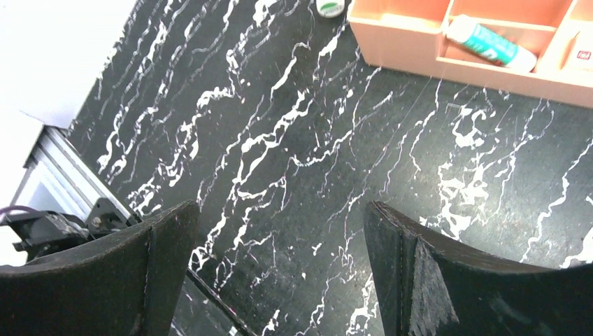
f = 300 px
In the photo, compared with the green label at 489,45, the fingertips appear lower.
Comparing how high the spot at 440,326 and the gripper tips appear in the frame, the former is lower.
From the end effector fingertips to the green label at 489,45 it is 0.240 meters.
